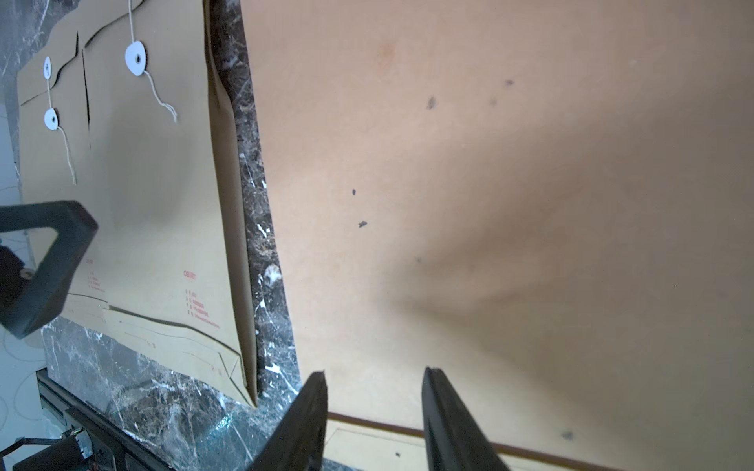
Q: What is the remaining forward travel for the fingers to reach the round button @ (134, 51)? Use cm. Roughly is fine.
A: 19 cm
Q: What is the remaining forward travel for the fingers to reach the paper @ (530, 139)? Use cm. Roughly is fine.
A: 4 cm
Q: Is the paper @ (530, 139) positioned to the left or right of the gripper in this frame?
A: right
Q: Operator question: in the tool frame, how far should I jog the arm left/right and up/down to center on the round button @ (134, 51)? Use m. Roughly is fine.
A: left by 0.20 m; up by 0.12 m
